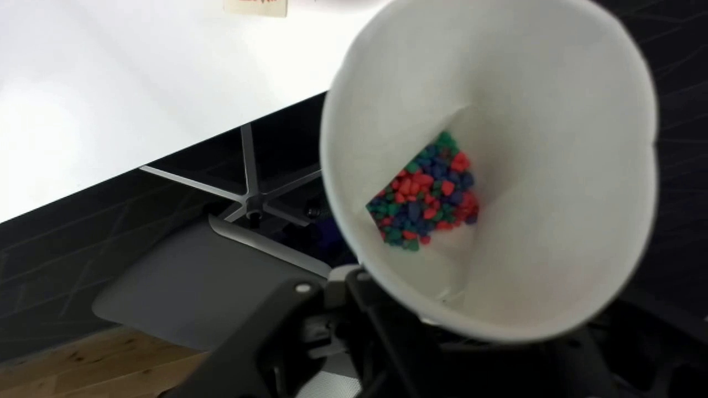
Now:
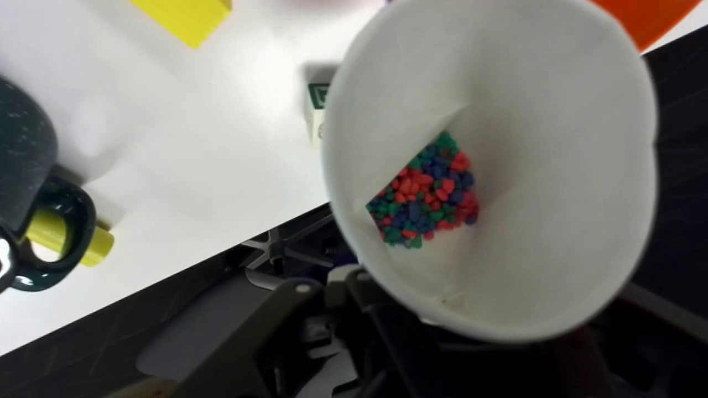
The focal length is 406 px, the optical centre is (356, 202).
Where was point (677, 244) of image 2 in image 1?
[670, 236]
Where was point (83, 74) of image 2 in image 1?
out of view
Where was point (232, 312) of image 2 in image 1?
[194, 262]
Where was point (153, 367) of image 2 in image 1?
[113, 314]
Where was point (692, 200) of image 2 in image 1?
[691, 193]
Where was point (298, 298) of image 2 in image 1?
on the gripper
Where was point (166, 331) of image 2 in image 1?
[125, 276]
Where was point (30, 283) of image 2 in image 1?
out of view
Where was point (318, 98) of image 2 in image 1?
out of view
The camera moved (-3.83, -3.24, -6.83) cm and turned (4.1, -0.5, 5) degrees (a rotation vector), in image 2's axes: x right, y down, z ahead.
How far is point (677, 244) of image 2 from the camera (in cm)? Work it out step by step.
Same point in image 1: (670, 236)
Lens distortion: small
Corrected for the turn = (670, 236) rotated by (-4.1, 0.5, -5) degrees = (681, 238)
Shift in y = 238 − 244 = -6 px, too small to triangulate
Depth ≈ 209.8 cm
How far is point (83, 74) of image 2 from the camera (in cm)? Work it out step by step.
Same point in image 1: out of view, so can't triangulate
Depth ≈ 22.7 cm
